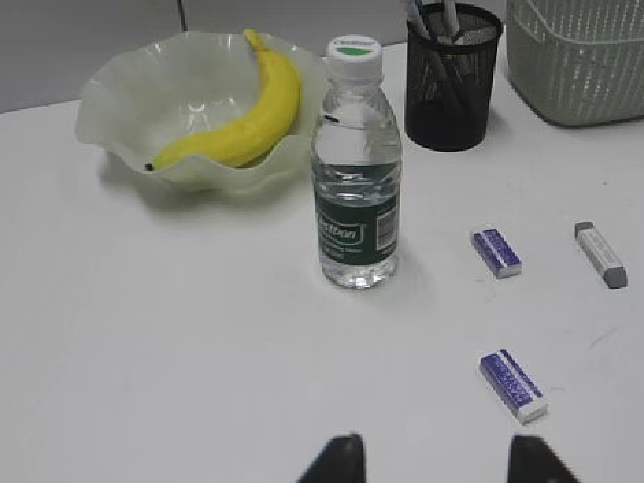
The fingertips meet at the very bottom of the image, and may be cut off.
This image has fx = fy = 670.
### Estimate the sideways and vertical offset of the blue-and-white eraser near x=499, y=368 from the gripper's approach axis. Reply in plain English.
You'd move 47 mm to the right and 121 mm down.

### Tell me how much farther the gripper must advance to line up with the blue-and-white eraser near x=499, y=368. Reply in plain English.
Close to 287 mm.

